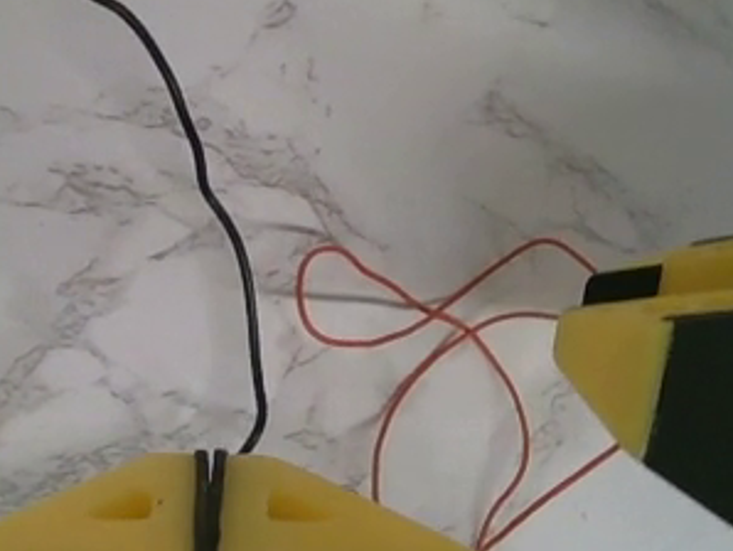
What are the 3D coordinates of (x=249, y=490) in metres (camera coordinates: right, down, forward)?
(-0.010, 0.018, 0.083)

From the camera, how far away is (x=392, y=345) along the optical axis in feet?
0.990

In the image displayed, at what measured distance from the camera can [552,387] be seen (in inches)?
13.42

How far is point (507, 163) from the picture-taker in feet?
1.095

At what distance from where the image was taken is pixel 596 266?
1.170ft

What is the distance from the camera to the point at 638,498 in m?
0.363

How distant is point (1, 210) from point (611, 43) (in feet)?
0.780

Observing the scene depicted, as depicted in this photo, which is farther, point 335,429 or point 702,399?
point 335,429

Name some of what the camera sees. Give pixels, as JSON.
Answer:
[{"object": "black cable", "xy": [215, 205]}]

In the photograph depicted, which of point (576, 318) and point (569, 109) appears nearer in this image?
point (576, 318)

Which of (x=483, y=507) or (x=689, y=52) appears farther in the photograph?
(x=689, y=52)

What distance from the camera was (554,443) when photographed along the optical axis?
0.340 meters

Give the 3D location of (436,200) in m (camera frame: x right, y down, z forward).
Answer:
(0.021, -0.024, 0.315)

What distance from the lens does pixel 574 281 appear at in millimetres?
350

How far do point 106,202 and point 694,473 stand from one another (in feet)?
0.509

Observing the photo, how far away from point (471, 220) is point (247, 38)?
97 millimetres

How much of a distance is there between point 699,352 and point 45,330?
0.154m

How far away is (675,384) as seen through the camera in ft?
0.763
